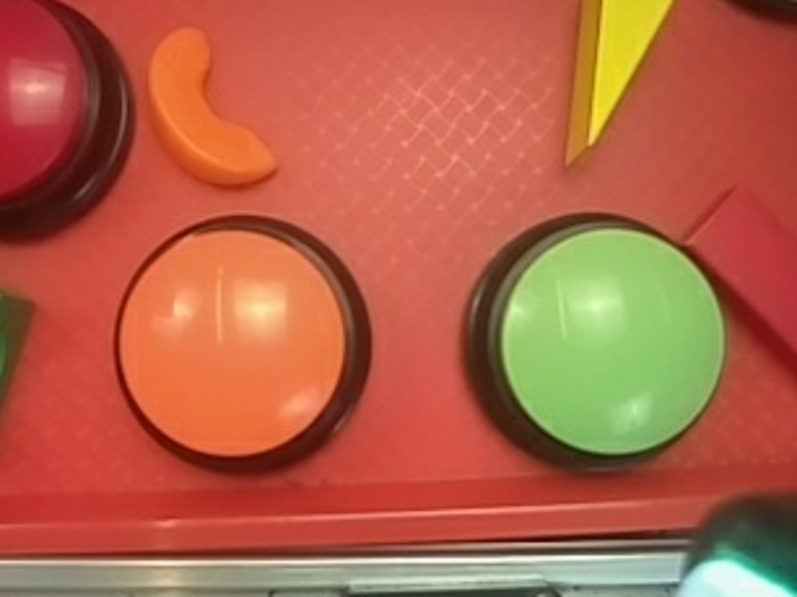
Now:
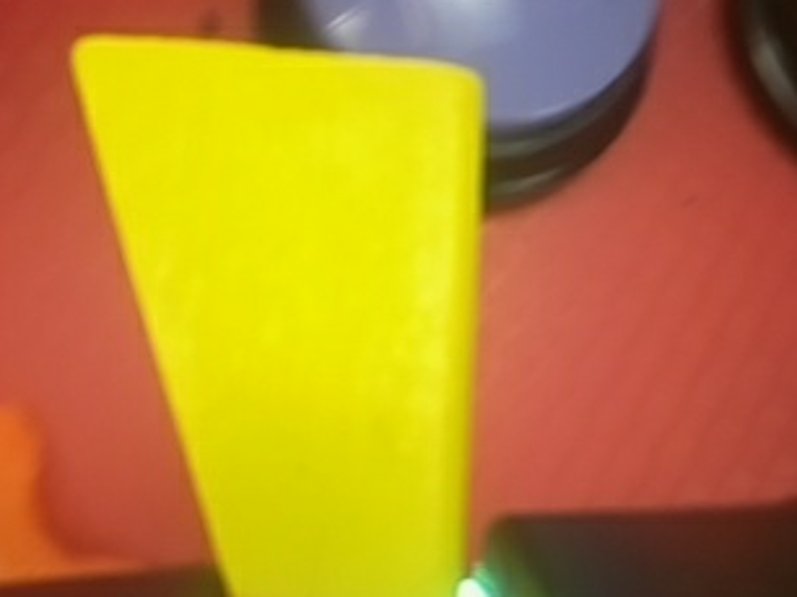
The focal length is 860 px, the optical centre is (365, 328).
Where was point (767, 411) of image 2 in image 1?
[652, 127]
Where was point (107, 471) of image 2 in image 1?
[245, 81]
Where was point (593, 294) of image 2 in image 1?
[553, 35]
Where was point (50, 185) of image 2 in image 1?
out of view
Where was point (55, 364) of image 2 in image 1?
[227, 17]
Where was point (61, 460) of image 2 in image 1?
[220, 70]
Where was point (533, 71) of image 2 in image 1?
out of view
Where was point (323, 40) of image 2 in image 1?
out of view
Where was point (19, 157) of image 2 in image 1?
out of view
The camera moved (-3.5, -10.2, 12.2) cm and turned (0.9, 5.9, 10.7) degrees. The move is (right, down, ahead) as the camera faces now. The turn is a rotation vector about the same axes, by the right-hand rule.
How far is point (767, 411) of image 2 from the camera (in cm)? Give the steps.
Match in image 1: (652, 127)
Lens distortion: small
Without the rotation = (652, 127) rotated by (-0.9, -5.9, -10.7) degrees = (517, 106)
Parallax in y = 106 - 411 = -305 px
Pixels from centre = 106 - 328 = -222 px
Depth = (focal length * move down - pixels from centre * move ahead) / parallax = (860 * (-10.2) - (-222) * 12.2) / (-305) = (-8772 - (-2708.4)) / (-305) = -6063.6 / (-305) = 19.9 cm
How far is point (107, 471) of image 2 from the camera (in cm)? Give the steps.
Match in image 1: (245, 81)
Lens distortion: small
Without the rotation = (245, 81) rotated by (-0.9, -5.9, -10.7) degrees = (110, 125)
Parallax in y = 125 - 471 = -346 px
Pixels from centre = 125 - 328 = -203 px
Depth = (focal length * move down - pixels from centre * move ahead) / parallax = (860 * (-10.2) - (-203) * 12.2) / (-346) = (-8772 - (-2476.6)) / (-346) = -6295.4 / (-346) = 18.2 cm
